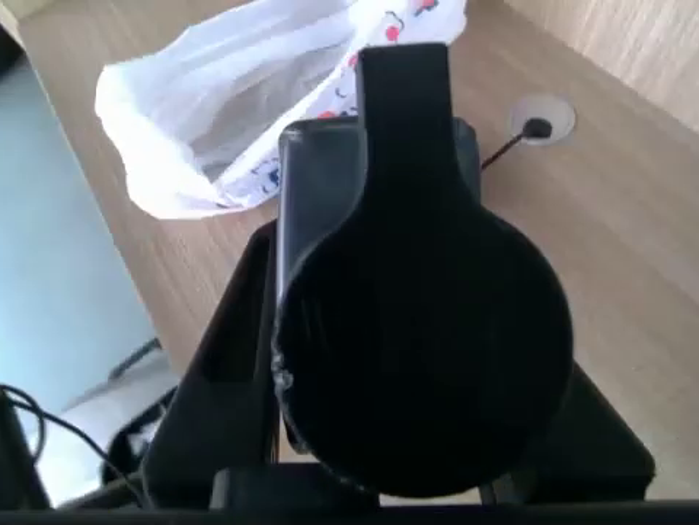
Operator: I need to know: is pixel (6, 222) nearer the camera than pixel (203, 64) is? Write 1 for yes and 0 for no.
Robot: 0
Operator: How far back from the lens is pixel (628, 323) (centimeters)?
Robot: The estimated depth of pixel (628, 323) from the camera is 38.5 centimetres.
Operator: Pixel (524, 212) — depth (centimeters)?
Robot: Pixel (524, 212) is at a depth of 43.4 centimetres.
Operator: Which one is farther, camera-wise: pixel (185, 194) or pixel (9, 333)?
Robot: Of pixel (185, 194) and pixel (9, 333), the camera is farther from pixel (9, 333).
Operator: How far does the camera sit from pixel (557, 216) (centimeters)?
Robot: Along the camera's viewing axis, pixel (557, 216) is 42.9 centimetres out.
